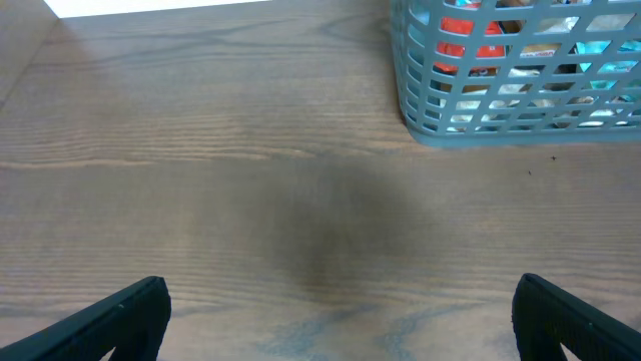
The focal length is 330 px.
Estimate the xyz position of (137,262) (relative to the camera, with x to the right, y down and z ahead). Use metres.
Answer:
(-0.214, 0.094, 0.373)

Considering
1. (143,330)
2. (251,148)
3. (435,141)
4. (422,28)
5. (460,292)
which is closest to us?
(143,330)

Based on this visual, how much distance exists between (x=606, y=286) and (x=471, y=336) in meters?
0.15

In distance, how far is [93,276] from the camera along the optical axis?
37.0 centimetres

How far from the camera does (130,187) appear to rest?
16.70 inches

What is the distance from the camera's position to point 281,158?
0.42 meters

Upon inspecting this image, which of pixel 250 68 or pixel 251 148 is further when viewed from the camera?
pixel 250 68

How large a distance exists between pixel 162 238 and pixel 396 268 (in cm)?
27.2

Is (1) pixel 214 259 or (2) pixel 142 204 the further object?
(2) pixel 142 204

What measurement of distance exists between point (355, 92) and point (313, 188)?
0.16m

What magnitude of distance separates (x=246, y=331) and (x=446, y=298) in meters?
0.20

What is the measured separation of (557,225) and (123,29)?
0.75 meters

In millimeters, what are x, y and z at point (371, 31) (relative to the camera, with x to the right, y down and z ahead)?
(79, -244, 531)

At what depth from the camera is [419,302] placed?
326 mm

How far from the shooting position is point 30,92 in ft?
1.75

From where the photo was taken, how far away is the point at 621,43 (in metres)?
0.24

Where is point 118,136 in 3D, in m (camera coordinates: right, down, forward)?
(-0.297, -0.064, 0.469)

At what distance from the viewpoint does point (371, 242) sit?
1.183ft

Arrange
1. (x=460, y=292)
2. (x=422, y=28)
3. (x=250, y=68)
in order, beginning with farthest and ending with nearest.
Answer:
(x=250, y=68), (x=460, y=292), (x=422, y=28)

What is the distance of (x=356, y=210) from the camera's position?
380 millimetres

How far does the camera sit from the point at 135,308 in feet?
0.27

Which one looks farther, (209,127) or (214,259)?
(209,127)

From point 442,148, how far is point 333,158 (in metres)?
0.14
